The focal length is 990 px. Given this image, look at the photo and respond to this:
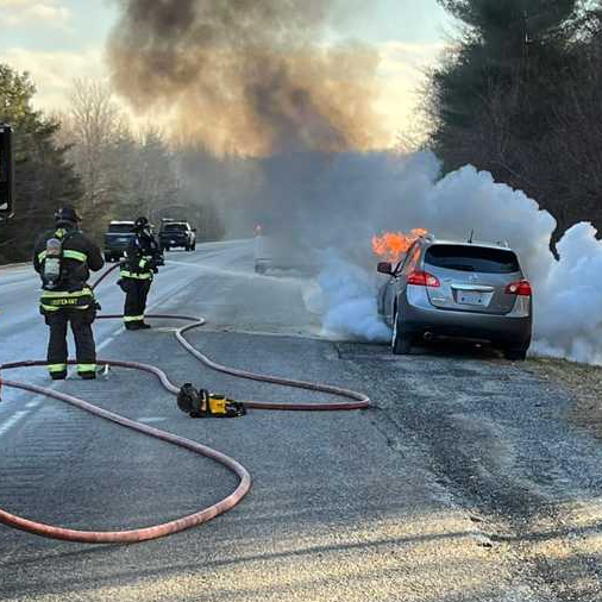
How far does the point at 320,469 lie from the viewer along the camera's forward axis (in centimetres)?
668

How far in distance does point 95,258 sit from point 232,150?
12.3 m

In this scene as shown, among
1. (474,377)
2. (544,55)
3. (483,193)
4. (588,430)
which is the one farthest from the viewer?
(544,55)

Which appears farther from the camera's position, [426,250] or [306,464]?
[426,250]

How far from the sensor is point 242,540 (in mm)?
5105

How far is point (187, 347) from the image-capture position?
42.5 feet

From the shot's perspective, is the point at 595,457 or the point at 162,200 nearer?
the point at 595,457

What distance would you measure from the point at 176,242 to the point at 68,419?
155ft

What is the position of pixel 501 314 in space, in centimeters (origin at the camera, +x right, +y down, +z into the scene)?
(253, 17, 1247)

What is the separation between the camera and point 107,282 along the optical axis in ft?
89.1

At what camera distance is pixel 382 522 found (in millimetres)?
5419

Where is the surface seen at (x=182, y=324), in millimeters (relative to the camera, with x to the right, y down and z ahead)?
(-2033, 395, 17092)

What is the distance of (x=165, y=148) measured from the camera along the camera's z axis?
27509mm

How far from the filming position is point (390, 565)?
15.5 feet

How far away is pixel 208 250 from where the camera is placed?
60510 mm

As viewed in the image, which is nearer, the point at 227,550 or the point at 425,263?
the point at 227,550

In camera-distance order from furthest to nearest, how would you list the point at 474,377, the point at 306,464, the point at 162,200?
1. the point at 162,200
2. the point at 474,377
3. the point at 306,464

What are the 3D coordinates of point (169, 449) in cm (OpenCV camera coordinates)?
(-95, 107, 725)

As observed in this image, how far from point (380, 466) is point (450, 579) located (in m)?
2.25

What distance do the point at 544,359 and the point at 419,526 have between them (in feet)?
28.0

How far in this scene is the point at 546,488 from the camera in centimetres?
624

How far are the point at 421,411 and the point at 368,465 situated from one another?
7.43 feet

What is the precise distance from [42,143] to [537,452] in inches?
1674
